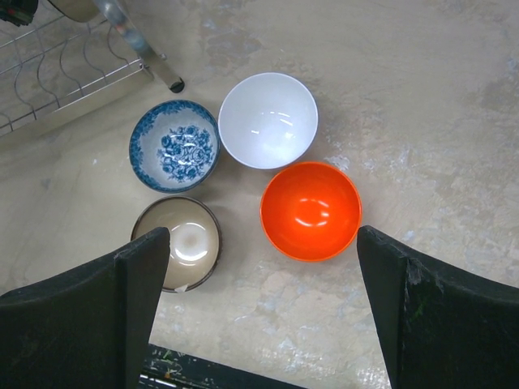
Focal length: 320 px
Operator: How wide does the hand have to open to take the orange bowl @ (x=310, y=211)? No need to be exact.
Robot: 11 cm, roughly.
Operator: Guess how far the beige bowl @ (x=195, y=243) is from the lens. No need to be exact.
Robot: Approximately 42 cm.
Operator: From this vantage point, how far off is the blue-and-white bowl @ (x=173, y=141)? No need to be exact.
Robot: Depth: 44 cm.
